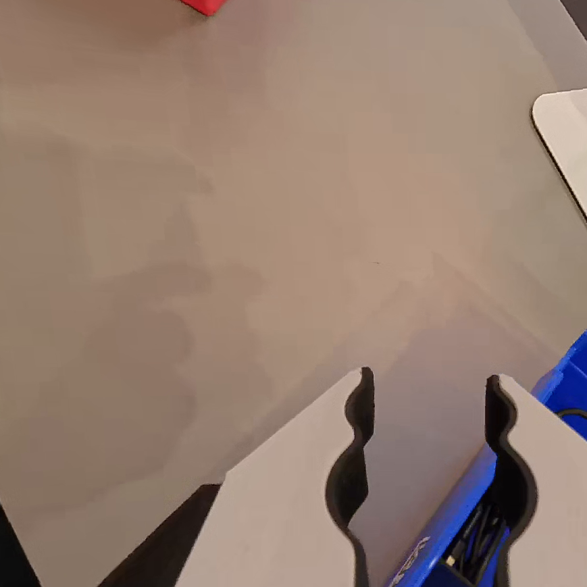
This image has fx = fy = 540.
From this vantage point, how far off is the point at x=217, y=100? (in inches) No need to be exact. Answer in a sentence.
=> The picture puts the point at x=217, y=100 at a depth of 17 inches.
does the point at x=182, y=469 sit closer to the lens than the point at x=332, y=254 does
=> yes
Please report the distance between the lens and the point at x=340, y=386. (in inches) No need to be exact. Answer in a sentence.
=> Seen from the camera, the point at x=340, y=386 lies at a depth of 5 inches.
Estimate how far from the lens the point at x=468, y=554 is. (in inches) No need to be exact. Answer in a sentence.
=> The point at x=468, y=554 lies at roughly 10 inches from the camera.
In this image, is the point at x=109, y=535 over 4.5 inches away from the camera?
=> yes
